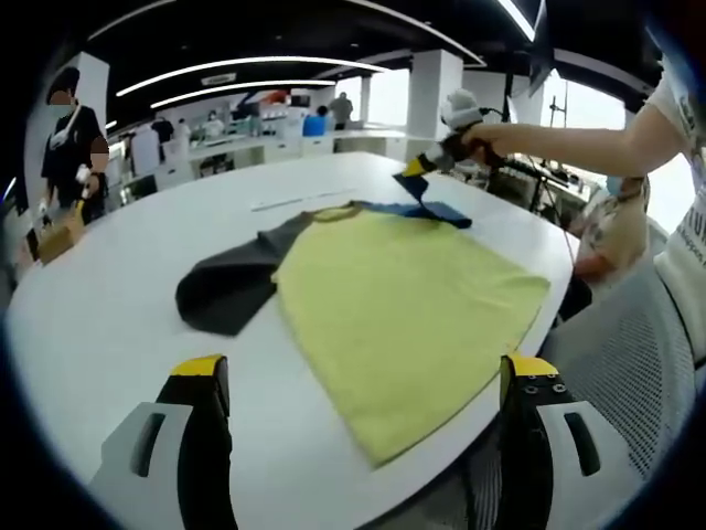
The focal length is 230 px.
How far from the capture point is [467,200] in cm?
63.6

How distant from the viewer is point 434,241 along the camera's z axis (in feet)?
1.345

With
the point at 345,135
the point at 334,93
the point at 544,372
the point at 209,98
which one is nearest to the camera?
the point at 544,372

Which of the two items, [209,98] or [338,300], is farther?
[209,98]

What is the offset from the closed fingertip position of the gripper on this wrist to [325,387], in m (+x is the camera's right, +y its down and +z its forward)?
(-0.030, 0.062, 0.061)

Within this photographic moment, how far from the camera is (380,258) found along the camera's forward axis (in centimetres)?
35.5

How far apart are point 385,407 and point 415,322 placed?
0.107 m

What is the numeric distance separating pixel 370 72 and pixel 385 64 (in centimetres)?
62.9

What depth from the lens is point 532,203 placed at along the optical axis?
1.555m

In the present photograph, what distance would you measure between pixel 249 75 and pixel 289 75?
45.05 inches

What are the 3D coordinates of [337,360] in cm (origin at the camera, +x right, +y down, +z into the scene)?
(-2.5, 9.5, 21.0)

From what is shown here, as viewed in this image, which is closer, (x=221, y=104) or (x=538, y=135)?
(x=538, y=135)

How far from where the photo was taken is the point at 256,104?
14.519 ft

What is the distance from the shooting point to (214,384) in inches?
2.82

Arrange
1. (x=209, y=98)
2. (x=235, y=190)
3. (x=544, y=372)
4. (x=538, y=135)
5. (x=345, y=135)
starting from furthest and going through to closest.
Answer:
1. (x=209, y=98)
2. (x=345, y=135)
3. (x=235, y=190)
4. (x=538, y=135)
5. (x=544, y=372)

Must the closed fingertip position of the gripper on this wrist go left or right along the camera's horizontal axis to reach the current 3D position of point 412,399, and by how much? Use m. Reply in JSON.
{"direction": "right", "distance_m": 0.046}

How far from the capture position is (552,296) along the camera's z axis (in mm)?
288

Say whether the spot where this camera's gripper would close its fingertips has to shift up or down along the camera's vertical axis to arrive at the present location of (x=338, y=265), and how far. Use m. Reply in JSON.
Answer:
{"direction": "up", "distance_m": 0.044}

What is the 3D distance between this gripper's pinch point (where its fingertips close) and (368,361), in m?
0.098

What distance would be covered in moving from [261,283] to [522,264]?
0.436 meters

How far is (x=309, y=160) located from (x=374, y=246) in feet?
2.728

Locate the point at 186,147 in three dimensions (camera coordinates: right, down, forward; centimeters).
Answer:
(-174.4, -112.5, 163.0)

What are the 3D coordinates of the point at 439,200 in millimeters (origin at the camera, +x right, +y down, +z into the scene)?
(213, -168, 611)

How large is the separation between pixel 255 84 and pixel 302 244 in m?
6.613

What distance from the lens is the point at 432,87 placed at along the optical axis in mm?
3196

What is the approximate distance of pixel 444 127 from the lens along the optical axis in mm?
3539

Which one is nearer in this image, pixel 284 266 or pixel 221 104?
pixel 284 266
